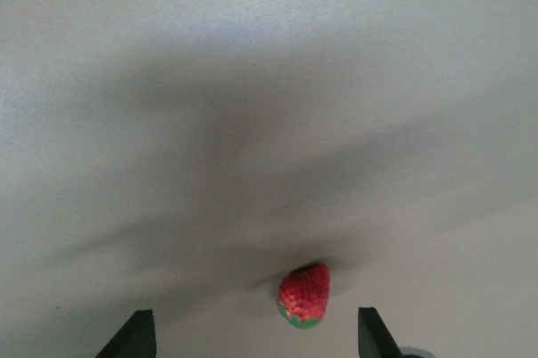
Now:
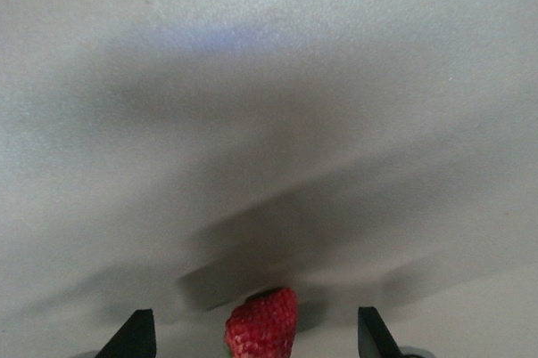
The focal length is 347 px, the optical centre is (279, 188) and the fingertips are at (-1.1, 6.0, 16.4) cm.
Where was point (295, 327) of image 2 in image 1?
[331, 290]
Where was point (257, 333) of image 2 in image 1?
[306, 293]
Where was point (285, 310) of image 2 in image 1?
[323, 278]
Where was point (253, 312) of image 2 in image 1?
[301, 279]
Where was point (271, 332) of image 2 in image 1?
[316, 293]
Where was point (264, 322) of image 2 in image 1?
[310, 286]
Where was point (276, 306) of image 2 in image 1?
[316, 276]
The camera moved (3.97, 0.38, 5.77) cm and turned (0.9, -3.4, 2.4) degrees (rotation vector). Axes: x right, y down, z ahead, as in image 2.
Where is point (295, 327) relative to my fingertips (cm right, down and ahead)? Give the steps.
Match in image 1: (331, 290)
Lens distortion: small
Without the rotation = (331, 290) rotated by (-0.9, 3.4, -2.4) degrees = (357, 294)
Disparity in x = 357 - 295 = 62 px
Pixels from centre = 357 - 279 = 78 px
Depth = (focal length * move right - pixels from centre * move ahead) / disparity = (347 * 3.97 - 78 * 5.77) / 62 = (1377.59 - 450.06) / 62 = 927.53 / 62 = 15.0 cm
Right of the camera = (x - centre x) * depth / focal length = (295 - 279) * 15.0 / 347 = 0.7 cm
Down from the camera = (y - centre y) * depth / focal length = (327 - 188) * 15.0 / 347 = 6.0 cm
From the fingertips = (right, down, depth) - fingertips = (0.7, 6.0, 15.0) - (-1.1, 6.0, 16.4) = (1.8, 0.0, -1.4) cm
If I closed now, would that point be between the fingertips? yes
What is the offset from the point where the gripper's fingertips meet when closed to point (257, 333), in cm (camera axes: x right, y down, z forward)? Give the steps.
Match in image 1: (306, 293)
Lens distortion: small
Without the rotation = (306, 293) rotated by (-0.9, 3.4, -2.4) degrees = (332, 298)
Disparity in x = 332 - 257 = 75 px
Pixels from centre = 332 - 279 = 53 px
Depth = (focal length * move right - pixels from centre * move ahead) / disparity = (347 * 3.97 - 53 * 5.77) / 75 = (1377.59 - 305.81) / 75 = 1071.78 / 75 = 14.3 cm
Right of the camera = (x - centre x) * depth / focal length = (257 - 279) * 14.3 / 347 = -0.9 cm
Down from the camera = (y - centre y) * depth / focal length = (333 - 188) * 14.3 / 347 = 6.0 cm
From the fingertips = (right, down, depth) - fingertips = (-0.9, 6.0, 14.3) - (-1.1, 6.0, 16.4) = (0.2, 0.0, -2.1) cm
If I closed now, would that point be between the fingertips? yes
